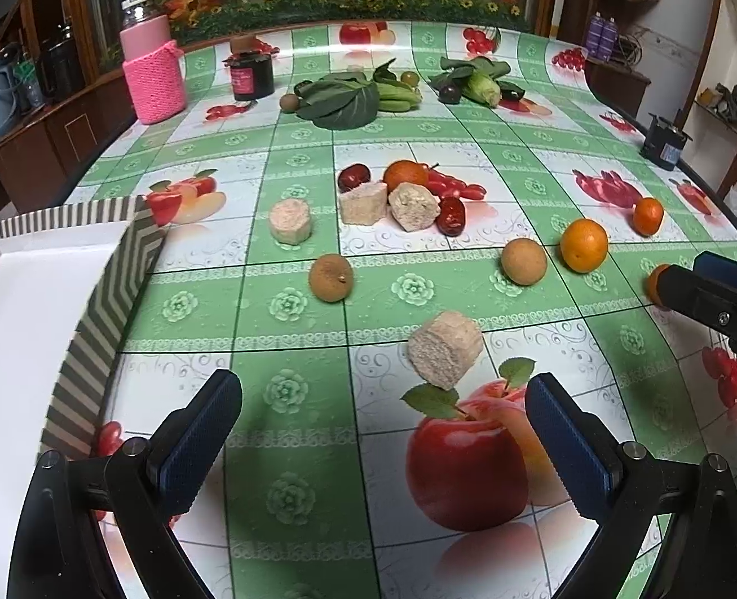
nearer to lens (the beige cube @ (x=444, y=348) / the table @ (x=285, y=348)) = beige cube
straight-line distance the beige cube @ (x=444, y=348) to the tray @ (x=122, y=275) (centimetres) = 17.2
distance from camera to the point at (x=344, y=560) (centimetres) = 10.8
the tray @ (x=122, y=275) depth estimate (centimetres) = 15.8
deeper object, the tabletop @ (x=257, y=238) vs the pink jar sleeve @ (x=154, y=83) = pink jar sleeve
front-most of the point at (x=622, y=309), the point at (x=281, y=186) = point at (x=622, y=309)
